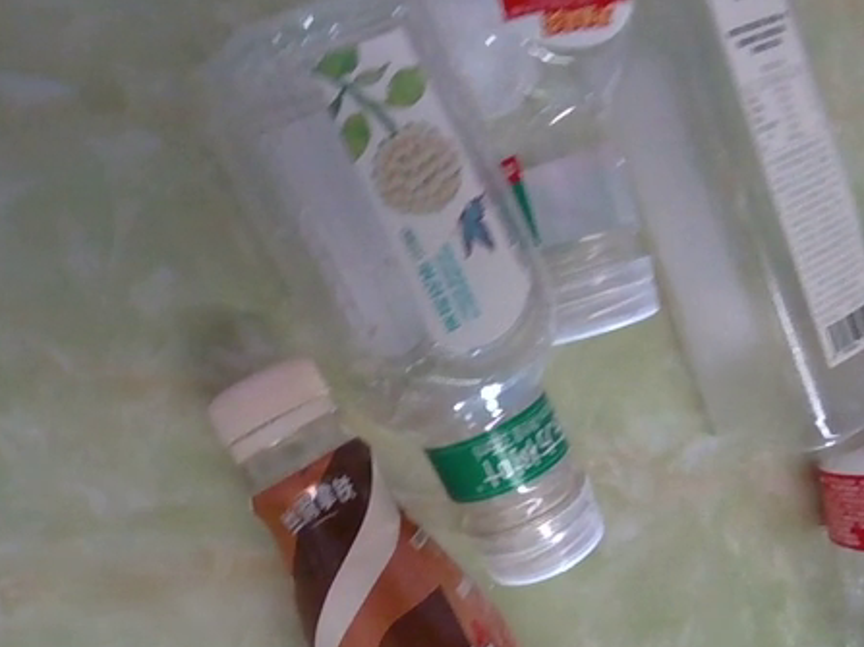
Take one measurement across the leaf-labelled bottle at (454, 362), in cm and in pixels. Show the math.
Actual size: about 16.0 cm
Edges: (290, 15), (556, 575)
Size in the image = sqrt((556 - 290)^2 + (575 - 15)^2) = 620 px
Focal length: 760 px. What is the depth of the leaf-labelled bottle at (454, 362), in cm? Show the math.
Distance from the camera = focal length * actual size / size in the image = 760 * 16.0 / 620 = 19.6 cm
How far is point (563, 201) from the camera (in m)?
0.22
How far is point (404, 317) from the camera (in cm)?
18.7
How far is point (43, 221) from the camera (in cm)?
20.1
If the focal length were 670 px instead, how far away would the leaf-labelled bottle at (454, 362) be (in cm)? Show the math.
Distance from the camera = focal length * actual size / size in the image = 670 * 16.0 / 620 = 17.3 cm
